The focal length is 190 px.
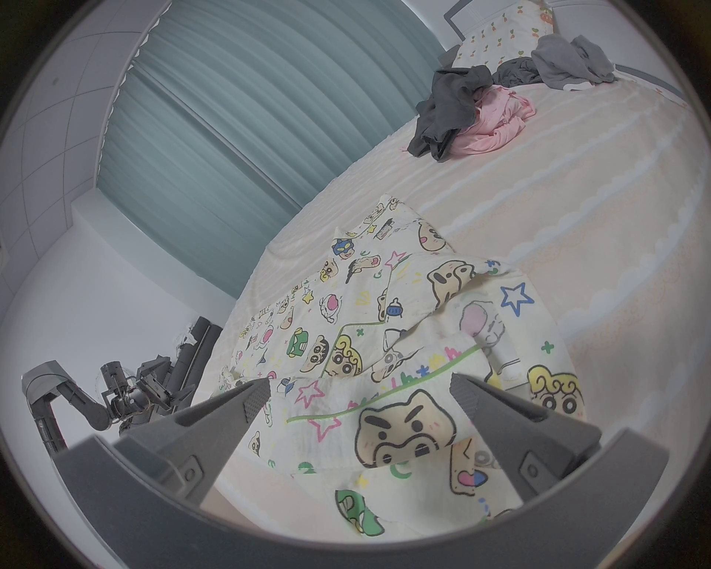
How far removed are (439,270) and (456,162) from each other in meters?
0.27

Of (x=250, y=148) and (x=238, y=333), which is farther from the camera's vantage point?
(x=250, y=148)

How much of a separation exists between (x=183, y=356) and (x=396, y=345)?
7.884ft

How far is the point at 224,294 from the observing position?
222.6 cm

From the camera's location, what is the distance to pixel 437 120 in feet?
0.83

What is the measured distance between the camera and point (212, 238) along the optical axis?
1.69 meters

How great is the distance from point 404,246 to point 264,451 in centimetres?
31.4

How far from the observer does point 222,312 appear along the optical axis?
2.11 m

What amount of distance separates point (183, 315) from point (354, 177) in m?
2.37

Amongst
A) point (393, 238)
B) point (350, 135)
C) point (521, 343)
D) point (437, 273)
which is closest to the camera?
point (521, 343)

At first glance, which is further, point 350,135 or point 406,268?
point 350,135

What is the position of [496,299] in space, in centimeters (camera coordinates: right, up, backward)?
(10.4, -1.0, -12.2)

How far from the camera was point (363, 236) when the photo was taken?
33.8 cm

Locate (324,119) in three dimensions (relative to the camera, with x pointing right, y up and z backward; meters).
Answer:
(-0.215, 1.174, -1.094)

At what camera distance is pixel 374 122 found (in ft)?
3.67

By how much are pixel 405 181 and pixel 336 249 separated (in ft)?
0.70

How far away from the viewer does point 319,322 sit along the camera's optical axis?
0.901 ft

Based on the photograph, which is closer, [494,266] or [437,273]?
[494,266]

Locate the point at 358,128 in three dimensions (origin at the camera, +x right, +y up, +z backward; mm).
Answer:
(25, 1127, -1145)

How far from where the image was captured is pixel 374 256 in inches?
10.28

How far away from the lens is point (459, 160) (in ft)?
0.92

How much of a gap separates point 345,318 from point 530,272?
19.5cm

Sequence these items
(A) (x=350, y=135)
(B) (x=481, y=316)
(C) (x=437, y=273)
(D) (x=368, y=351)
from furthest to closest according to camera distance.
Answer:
(A) (x=350, y=135) > (D) (x=368, y=351) > (C) (x=437, y=273) > (B) (x=481, y=316)
